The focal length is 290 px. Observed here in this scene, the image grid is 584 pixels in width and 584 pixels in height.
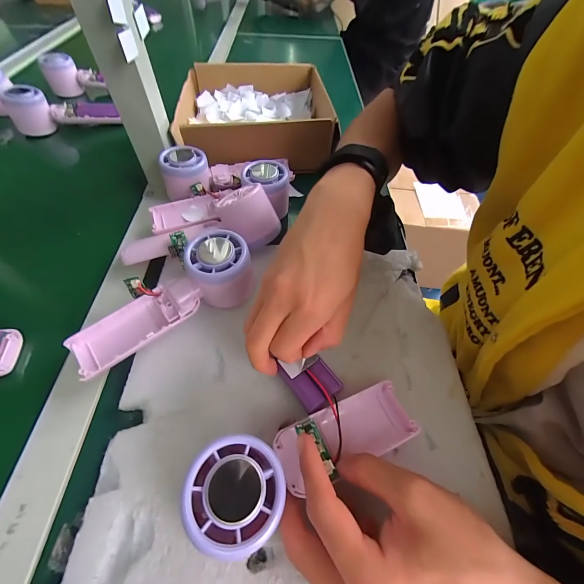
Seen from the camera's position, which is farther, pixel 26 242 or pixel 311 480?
pixel 26 242

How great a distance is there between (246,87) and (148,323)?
43.3cm

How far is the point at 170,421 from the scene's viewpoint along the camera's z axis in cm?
22.3

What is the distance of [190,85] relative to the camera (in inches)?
17.59

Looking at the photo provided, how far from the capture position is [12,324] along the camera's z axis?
59.0 cm

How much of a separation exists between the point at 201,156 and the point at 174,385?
0.269 metres

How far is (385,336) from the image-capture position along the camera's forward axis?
0.266 meters

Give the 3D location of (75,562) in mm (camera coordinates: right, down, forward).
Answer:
(-133, 165, 176)

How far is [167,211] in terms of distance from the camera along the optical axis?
34.3cm

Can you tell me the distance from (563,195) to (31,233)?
2.751 ft

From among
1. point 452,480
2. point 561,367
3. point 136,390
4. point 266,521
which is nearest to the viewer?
point 266,521

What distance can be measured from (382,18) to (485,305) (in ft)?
3.966

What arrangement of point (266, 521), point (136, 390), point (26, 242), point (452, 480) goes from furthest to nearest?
point (26, 242) → point (136, 390) → point (452, 480) → point (266, 521)

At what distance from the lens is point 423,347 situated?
26.2 centimetres

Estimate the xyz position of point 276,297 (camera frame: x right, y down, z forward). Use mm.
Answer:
(-10, 4, 191)

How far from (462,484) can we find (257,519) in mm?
149

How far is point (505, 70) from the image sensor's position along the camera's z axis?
20.9cm

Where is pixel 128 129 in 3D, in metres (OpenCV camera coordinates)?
(-0.193, -0.192, 0.340)

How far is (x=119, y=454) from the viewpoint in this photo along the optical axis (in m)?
0.209

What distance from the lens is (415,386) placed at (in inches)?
9.66

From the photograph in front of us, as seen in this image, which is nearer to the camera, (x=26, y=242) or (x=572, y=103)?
(x=572, y=103)

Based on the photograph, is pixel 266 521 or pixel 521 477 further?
pixel 521 477
